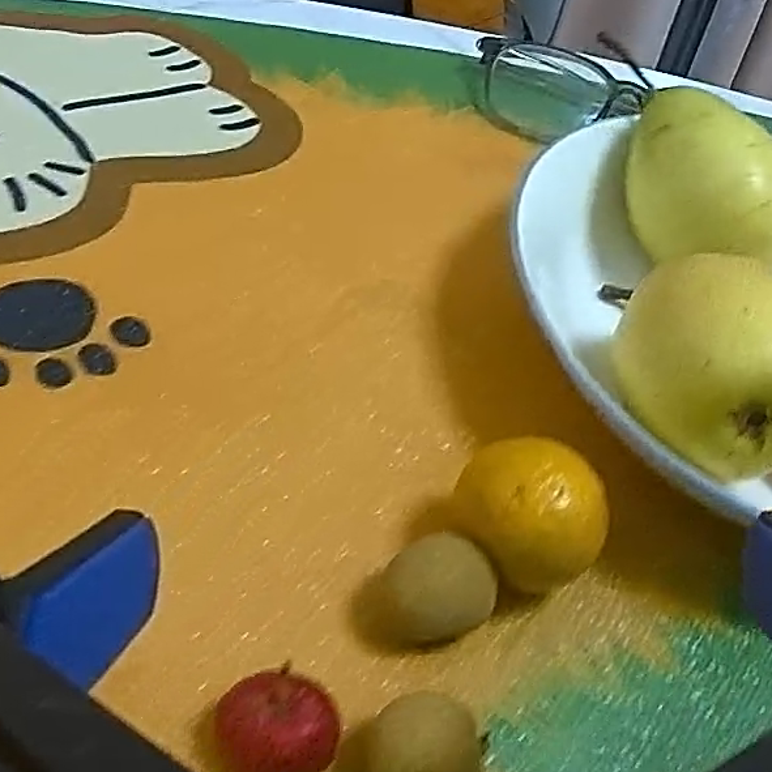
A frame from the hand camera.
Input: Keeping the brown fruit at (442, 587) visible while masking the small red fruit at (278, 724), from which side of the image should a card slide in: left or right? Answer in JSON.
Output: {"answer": "left"}
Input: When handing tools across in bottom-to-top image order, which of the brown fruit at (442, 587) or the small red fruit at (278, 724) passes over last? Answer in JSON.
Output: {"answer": "the brown fruit"}
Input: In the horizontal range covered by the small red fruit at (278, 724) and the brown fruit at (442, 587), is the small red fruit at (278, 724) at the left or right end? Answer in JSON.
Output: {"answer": "left"}
